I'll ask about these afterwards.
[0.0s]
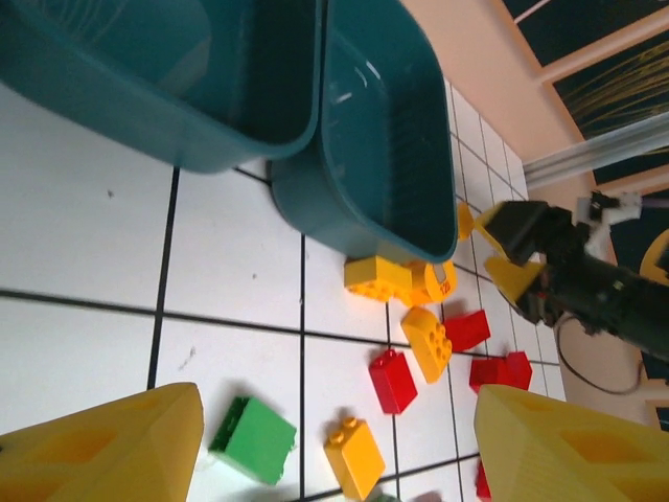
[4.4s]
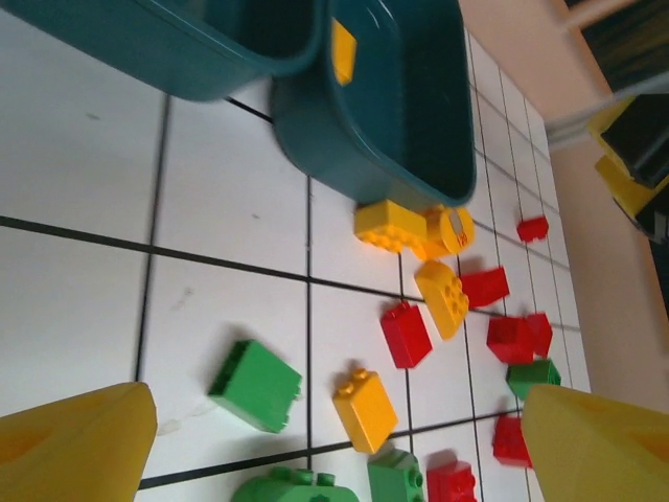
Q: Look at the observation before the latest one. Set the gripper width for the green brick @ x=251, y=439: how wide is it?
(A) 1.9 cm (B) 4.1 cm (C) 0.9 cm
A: (B) 4.1 cm
